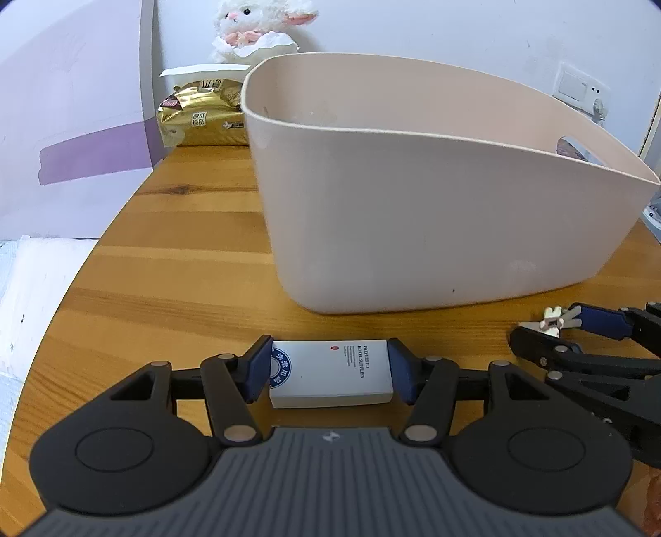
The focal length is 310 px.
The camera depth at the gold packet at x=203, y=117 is 319 mm.
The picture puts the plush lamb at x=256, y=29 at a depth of 331 mm.
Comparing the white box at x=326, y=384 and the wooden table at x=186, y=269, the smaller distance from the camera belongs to the white box.
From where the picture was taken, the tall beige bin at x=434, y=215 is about 113 mm away.
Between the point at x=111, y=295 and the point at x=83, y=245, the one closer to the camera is the point at x=111, y=295.
